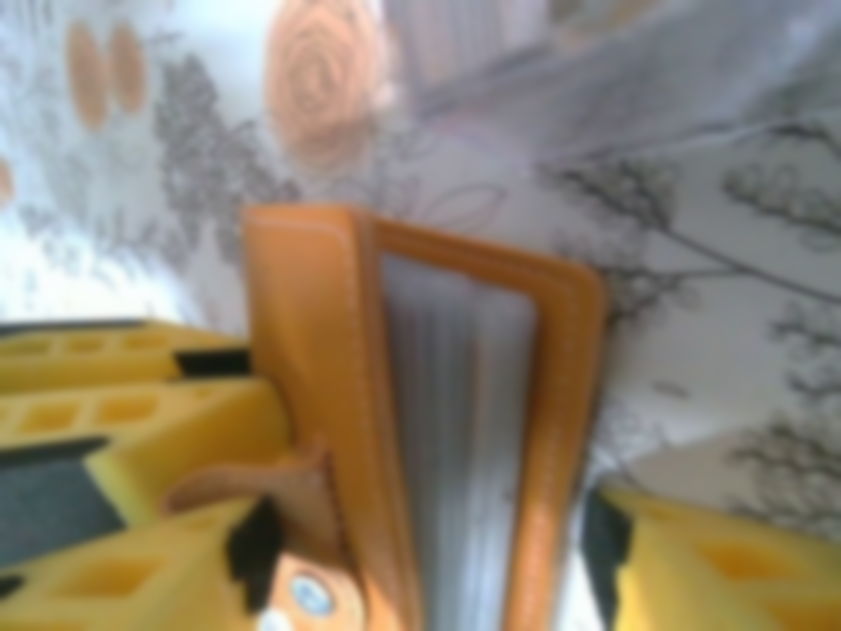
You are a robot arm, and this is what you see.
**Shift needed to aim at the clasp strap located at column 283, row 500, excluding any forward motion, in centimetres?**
Left: 2.6 cm, up: 0.4 cm.

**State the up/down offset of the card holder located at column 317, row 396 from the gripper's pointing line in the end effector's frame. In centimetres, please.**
Up: 2.1 cm.

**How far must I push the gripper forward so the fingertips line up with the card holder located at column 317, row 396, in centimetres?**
0.6 cm.

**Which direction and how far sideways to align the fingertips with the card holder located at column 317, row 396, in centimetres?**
Left: 2.0 cm.

